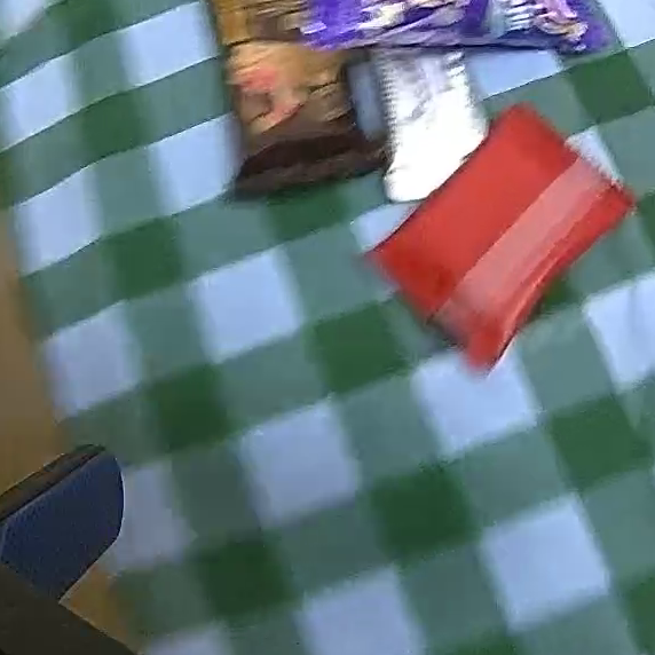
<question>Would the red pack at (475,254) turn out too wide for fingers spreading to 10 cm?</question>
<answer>no</answer>
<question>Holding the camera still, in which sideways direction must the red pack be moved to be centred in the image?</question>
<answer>left</answer>
